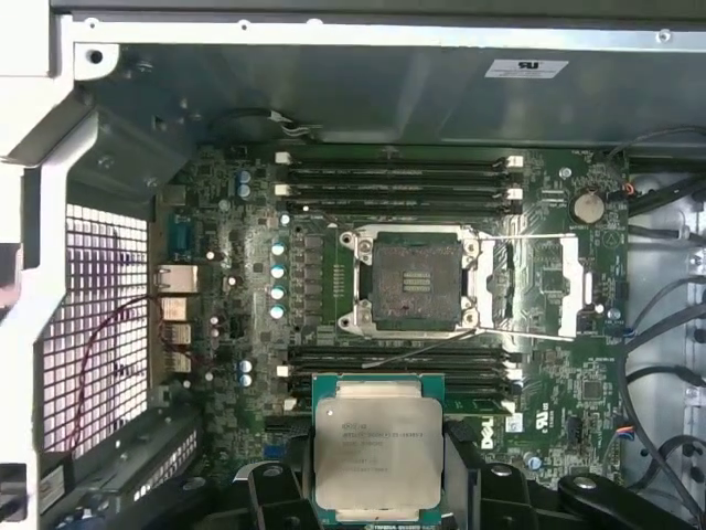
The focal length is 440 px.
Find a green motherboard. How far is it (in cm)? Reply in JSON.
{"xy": [222, 221], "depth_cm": 29.4}
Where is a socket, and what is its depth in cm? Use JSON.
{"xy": [414, 279], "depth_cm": 29.2}
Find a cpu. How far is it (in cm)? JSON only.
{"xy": [377, 447], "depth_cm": 14.7}
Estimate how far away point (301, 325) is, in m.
0.294
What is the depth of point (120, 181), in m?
0.203
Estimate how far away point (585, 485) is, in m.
0.105
